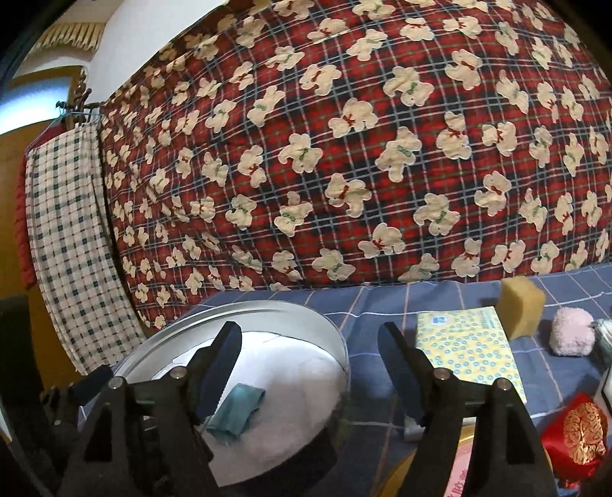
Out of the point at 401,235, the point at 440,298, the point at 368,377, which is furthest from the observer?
the point at 401,235

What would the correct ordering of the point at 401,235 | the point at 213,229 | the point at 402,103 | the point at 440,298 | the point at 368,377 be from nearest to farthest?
the point at 368,377 < the point at 402,103 < the point at 440,298 < the point at 401,235 < the point at 213,229

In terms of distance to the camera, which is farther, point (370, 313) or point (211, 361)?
point (370, 313)

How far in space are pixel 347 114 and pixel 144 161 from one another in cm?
56.3

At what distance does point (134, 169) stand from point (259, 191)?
0.456 metres

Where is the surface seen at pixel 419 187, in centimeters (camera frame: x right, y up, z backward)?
(16.9, 11.8, -32.0)

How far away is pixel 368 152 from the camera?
32.1 cm

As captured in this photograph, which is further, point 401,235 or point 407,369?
point 401,235

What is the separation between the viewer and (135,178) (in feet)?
1.938

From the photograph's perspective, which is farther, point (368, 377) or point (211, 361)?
point (368, 377)

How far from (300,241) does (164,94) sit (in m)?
0.566

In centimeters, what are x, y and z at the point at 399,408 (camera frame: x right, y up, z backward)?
(8.3, -13.2, -17.3)

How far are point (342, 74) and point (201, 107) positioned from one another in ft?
1.034

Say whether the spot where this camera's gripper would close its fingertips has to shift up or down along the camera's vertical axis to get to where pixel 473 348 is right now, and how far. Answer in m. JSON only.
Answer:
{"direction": "down", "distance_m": 0.034}

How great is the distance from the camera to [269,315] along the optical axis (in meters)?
0.313

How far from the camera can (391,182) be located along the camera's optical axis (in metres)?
0.332

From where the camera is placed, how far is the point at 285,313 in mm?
296

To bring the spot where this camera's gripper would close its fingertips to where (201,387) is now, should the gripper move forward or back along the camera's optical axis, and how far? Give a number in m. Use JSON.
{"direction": "back", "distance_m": 0.061}

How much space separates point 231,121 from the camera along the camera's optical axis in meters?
0.372

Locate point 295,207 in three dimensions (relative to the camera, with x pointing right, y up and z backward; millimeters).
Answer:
(-24, 98, -405)

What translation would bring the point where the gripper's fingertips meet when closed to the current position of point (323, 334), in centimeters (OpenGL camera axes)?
(1.5, -4.1, -11.9)

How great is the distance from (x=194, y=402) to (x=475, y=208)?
41.2 centimetres

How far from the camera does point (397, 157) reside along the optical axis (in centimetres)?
31.1

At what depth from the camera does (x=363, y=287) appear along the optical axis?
0.425 meters

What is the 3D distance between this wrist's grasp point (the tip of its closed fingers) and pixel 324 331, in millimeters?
120

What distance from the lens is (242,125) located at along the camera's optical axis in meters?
0.367

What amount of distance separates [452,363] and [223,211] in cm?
46.3
